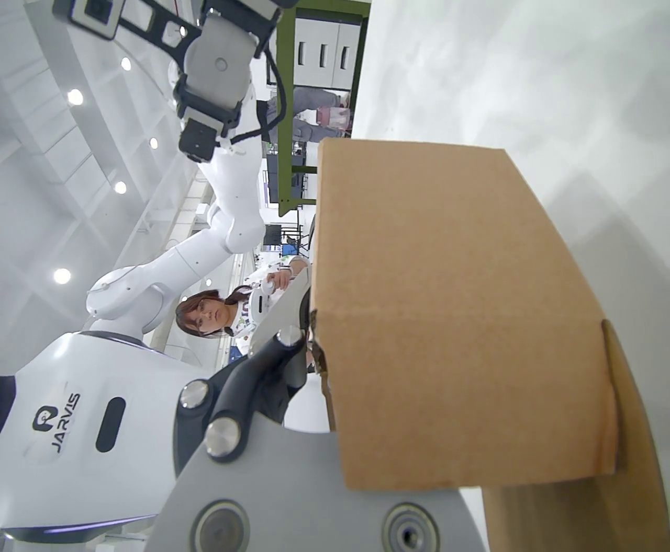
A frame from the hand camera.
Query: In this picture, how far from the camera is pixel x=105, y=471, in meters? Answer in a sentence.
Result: Pixel x=105, y=471 is at a depth of 0.280 m.
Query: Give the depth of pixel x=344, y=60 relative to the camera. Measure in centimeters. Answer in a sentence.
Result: Looking through the camera, pixel x=344, y=60 is about 129.4 cm away.
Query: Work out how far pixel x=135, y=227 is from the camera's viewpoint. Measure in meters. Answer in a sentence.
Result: The depth of pixel x=135, y=227 is 4.365 m.
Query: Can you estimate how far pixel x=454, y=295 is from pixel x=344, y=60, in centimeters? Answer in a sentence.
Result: Going straight from pixel x=344, y=60 to pixel x=454, y=295 covers 162.6 cm.
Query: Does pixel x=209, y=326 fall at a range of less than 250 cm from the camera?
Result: Yes
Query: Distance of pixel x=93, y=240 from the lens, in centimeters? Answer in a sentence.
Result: The distance from the camera to pixel x=93, y=240 is 385.5 cm.
